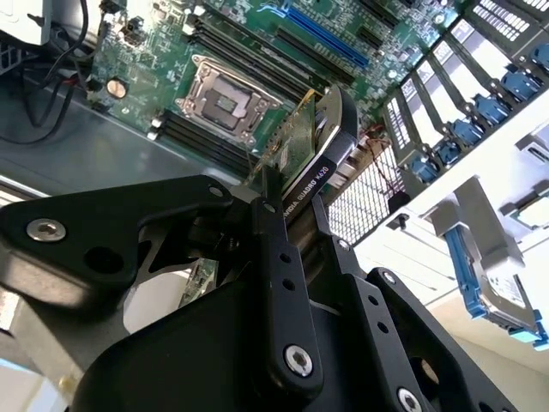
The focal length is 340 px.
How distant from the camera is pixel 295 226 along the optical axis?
13.7cm

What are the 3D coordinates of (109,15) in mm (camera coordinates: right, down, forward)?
(-159, -184, 324)

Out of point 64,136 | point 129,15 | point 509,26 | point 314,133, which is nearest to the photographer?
point 314,133

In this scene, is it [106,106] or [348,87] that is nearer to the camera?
[348,87]

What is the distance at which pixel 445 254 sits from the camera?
0.54 m

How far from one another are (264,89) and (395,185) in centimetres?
16.8

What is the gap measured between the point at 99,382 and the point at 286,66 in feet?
1.10

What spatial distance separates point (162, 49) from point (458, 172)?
11.74 inches

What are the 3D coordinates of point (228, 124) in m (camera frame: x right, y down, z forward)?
(-0.052, -0.094, 0.391)

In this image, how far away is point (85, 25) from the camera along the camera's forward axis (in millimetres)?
300

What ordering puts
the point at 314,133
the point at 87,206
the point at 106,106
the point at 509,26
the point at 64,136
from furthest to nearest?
the point at 106,106, the point at 64,136, the point at 509,26, the point at 314,133, the point at 87,206

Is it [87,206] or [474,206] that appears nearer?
[87,206]

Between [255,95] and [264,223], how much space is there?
0.28 meters

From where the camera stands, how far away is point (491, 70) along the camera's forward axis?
231 millimetres

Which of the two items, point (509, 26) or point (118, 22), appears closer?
point (509, 26)

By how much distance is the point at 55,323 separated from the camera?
0.06m

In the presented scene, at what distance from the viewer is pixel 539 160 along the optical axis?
1.310ft

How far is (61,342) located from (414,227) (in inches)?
20.14

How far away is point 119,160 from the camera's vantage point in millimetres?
369

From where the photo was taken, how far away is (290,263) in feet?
0.29

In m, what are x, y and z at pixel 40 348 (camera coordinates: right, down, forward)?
(-0.042, 0.026, 0.061)

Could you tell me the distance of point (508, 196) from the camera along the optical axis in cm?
44.1

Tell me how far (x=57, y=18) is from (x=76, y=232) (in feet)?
1.27
